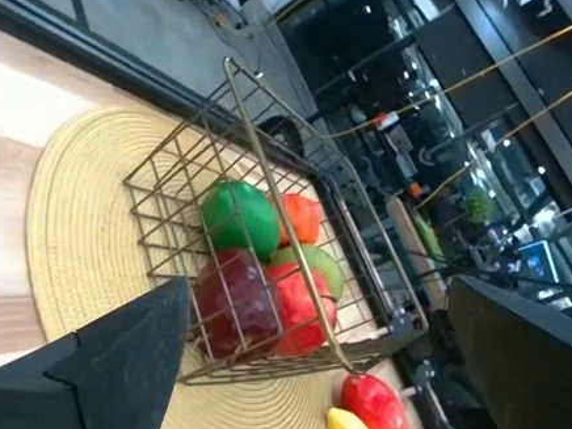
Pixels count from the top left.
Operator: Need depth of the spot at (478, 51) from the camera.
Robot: ~3.61m.
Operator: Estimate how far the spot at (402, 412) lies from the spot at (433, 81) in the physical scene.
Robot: ~3.58m.
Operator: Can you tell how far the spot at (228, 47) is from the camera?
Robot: ~3.36m.
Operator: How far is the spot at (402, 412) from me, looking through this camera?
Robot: ~0.47m.
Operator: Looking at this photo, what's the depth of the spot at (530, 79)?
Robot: ~3.55m.
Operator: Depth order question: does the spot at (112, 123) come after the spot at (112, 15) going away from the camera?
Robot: No.
